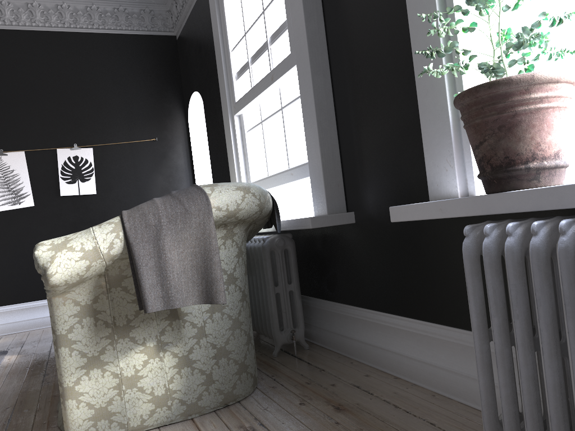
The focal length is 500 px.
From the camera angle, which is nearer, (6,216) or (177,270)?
(177,270)

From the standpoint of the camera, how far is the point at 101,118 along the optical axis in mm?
6190

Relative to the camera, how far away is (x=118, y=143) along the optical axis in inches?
246

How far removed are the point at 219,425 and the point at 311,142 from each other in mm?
1698

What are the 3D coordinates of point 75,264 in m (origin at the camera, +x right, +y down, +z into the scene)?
(-0.87, 0.16, 2.05)

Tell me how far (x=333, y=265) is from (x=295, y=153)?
2.84 ft

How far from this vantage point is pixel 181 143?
6567 mm

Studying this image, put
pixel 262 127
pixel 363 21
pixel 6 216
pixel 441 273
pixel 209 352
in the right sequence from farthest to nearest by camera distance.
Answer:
1. pixel 6 216
2. pixel 262 127
3. pixel 363 21
4. pixel 209 352
5. pixel 441 273

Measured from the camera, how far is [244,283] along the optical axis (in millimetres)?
2737

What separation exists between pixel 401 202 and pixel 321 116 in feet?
2.63

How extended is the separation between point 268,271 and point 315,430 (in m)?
1.38

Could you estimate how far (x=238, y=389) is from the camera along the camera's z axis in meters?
2.58

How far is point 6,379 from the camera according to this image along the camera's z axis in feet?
12.0

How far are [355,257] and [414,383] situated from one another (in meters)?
0.81

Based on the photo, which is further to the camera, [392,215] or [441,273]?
[441,273]

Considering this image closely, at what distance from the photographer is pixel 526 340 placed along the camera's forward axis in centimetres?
146

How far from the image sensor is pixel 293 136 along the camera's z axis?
3.55m

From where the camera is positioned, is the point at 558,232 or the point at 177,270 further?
the point at 177,270

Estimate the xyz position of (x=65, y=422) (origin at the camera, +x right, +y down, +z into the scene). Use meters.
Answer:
(-0.99, 0.88, 2.23)

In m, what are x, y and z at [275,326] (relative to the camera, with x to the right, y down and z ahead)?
(-0.08, 0.69, 3.36)

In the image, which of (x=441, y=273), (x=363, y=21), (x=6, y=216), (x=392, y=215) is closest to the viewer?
(x=392, y=215)

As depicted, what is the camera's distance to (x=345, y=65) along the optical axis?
2.88 metres

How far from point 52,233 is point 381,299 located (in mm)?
4565
